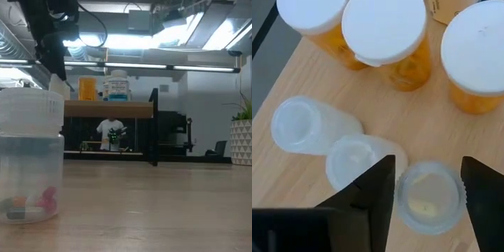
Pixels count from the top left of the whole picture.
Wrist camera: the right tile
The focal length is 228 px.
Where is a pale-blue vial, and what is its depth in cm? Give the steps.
Position in the image: (427, 197)
Opposite edges: (430, 162), (430, 233)
Size in the image = 233 - 162 = 71 px
Physical size ~ 3.0 cm
Distance from the camera = focal length * physical size / size in the image = 228 * 3.0 / 71 = 9.6 cm
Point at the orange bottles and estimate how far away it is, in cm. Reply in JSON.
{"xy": [393, 42], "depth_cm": 11.5}
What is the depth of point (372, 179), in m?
0.08
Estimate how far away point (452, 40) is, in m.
0.11
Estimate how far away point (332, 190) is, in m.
0.18
